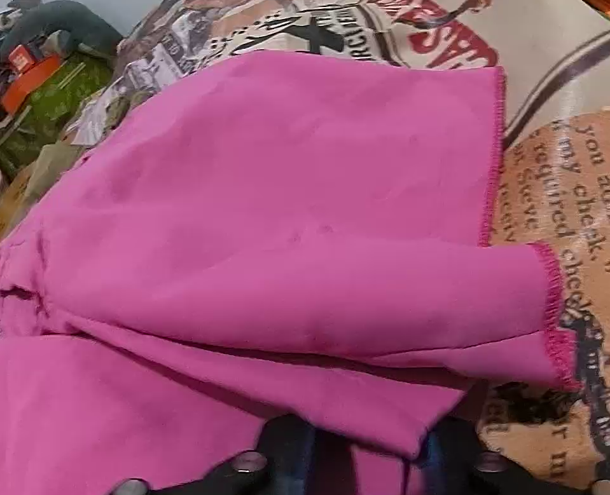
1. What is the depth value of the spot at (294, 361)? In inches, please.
The camera is 3.8 in from the spot at (294, 361).
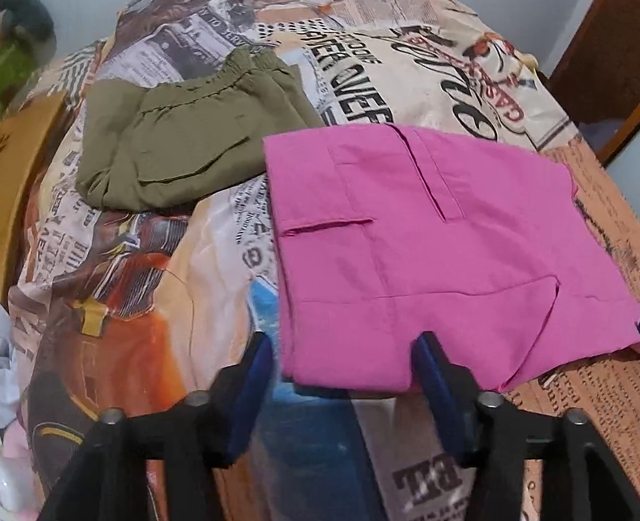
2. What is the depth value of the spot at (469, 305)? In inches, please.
The camera is 5.2 in from the spot at (469, 305).
